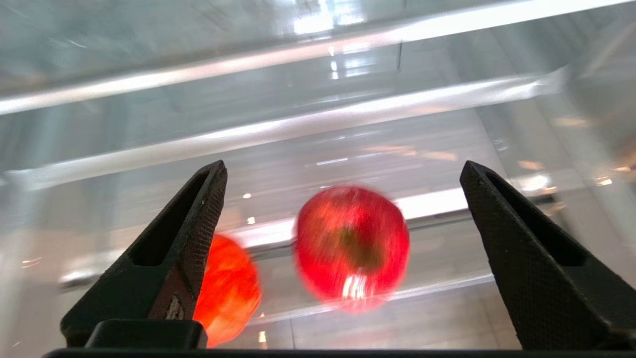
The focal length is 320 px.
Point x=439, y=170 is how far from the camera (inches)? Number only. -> 12.5
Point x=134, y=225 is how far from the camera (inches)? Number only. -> 12.1
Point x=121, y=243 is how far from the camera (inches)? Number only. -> 12.2
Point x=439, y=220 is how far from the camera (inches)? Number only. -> 13.0
